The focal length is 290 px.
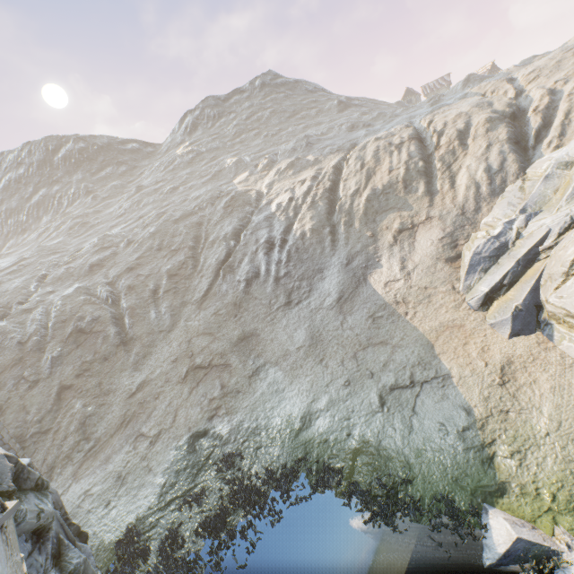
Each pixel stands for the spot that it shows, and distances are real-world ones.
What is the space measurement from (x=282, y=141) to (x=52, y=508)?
67544 millimetres

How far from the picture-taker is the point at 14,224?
246ft

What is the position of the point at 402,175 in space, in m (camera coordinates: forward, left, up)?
(26.95, -10.82, 10.49)

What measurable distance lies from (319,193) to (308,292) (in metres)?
14.8

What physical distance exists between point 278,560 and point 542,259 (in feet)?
55.7

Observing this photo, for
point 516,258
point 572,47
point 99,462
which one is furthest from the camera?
point 572,47

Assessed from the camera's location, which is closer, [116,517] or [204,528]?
[204,528]

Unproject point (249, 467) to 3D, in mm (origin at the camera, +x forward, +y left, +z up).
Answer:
(12828, 1664, -8078)

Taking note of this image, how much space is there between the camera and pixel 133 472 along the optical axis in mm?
14820

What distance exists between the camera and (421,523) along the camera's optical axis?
8.80m

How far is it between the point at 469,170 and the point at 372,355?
1732 cm

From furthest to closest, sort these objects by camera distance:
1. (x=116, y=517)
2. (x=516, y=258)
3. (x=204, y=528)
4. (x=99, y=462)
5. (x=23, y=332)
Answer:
(x=23, y=332) → (x=99, y=462) → (x=516, y=258) → (x=116, y=517) → (x=204, y=528)

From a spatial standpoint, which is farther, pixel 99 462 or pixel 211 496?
pixel 99 462

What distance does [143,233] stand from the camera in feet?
133

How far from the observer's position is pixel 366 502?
32.6ft

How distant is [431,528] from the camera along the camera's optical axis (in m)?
8.59

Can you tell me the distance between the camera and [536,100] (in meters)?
23.7

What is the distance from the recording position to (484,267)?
1599 cm

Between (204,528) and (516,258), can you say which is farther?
(516,258)

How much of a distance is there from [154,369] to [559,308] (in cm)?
2359

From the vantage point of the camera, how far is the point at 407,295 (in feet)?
59.3

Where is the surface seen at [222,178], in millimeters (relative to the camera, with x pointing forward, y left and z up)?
(54719, 12226, 20776)

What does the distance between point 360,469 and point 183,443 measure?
9438 millimetres
